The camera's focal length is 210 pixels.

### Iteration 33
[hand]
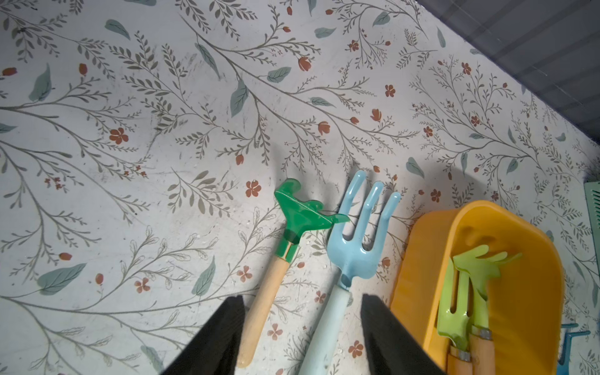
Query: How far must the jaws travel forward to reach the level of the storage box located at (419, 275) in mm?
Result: about 92 mm

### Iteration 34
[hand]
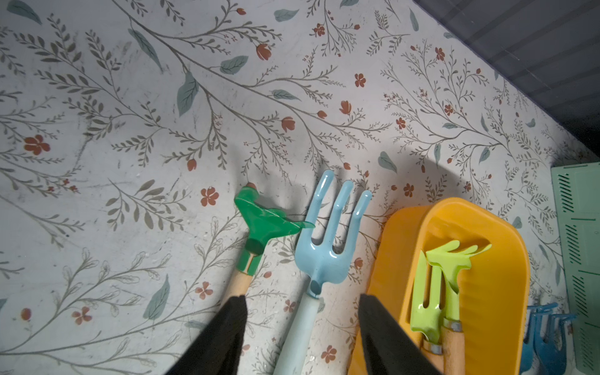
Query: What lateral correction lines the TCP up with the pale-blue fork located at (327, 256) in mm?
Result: right 29 mm
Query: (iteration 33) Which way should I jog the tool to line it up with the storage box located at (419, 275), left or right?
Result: right
